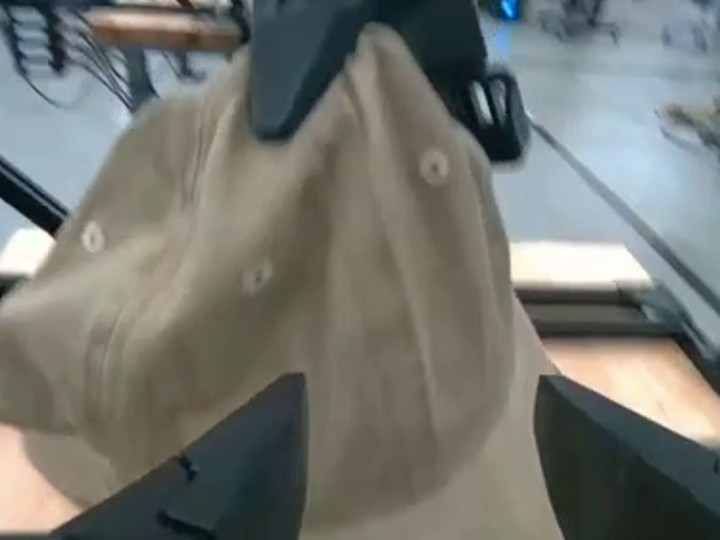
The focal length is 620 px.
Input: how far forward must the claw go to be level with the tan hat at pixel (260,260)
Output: Close to 5.3 cm.
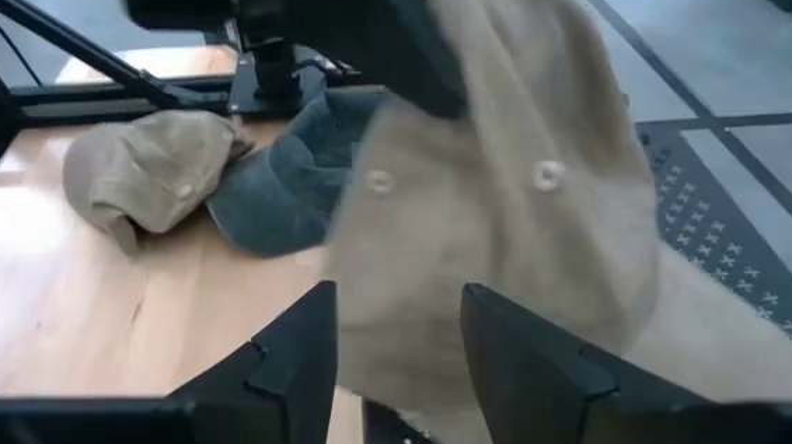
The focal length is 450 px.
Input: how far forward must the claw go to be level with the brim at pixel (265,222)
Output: Close to 32.0 cm.
